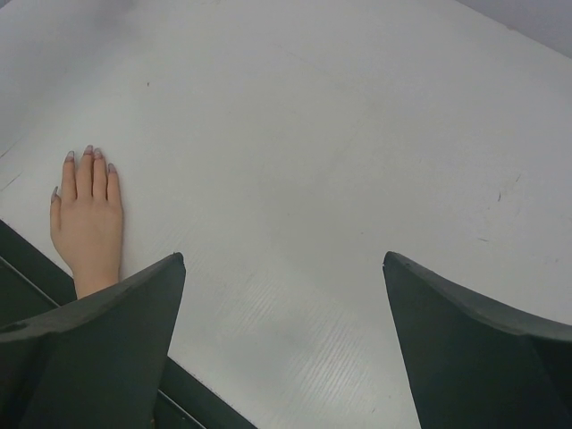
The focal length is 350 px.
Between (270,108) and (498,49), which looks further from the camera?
(498,49)

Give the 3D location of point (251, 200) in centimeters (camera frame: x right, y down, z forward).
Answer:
(-4.7, -2.4, 46.2)

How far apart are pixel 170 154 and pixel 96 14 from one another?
0.292 metres

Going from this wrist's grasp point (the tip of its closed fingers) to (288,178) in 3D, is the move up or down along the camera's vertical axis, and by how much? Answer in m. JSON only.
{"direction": "up", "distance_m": 0.072}

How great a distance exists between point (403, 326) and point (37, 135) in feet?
1.834

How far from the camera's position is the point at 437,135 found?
19.61 inches

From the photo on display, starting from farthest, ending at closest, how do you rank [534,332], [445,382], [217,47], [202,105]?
[217,47]
[202,105]
[445,382]
[534,332]

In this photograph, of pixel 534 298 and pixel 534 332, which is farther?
pixel 534 298

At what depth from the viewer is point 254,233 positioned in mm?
448

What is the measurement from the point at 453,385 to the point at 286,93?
19.20 inches

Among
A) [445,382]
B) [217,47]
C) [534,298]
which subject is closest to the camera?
[445,382]

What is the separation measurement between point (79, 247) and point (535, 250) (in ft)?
1.863

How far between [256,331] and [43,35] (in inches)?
22.17

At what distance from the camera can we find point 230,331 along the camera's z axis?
1.349 feet

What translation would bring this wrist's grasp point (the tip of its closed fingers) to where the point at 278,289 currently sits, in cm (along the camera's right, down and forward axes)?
(-0.9, 6.8, 27.8)

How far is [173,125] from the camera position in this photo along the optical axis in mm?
496

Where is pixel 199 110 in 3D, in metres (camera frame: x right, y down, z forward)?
(-0.127, -0.157, 0.505)

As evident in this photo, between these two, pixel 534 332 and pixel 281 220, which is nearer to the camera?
pixel 534 332

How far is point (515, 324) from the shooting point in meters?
0.075

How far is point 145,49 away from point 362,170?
38.4cm

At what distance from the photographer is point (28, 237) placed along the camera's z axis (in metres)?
0.443

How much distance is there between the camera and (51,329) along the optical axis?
7.1 cm

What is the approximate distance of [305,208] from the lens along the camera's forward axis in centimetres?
46.0

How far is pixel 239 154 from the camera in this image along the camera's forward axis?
0.484 meters

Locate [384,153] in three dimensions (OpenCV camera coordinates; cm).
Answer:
(13.7, -9.2, 48.8)

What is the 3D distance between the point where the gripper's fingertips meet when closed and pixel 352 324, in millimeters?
298

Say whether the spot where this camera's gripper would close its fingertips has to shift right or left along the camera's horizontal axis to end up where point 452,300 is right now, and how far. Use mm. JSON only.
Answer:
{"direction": "right", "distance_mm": 45}
